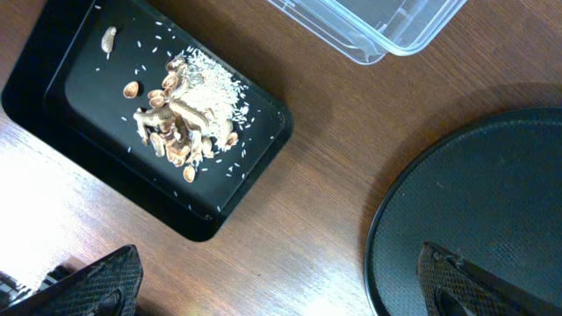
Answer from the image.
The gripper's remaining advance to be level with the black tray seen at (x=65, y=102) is 0.259 m.
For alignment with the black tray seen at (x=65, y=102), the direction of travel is left.
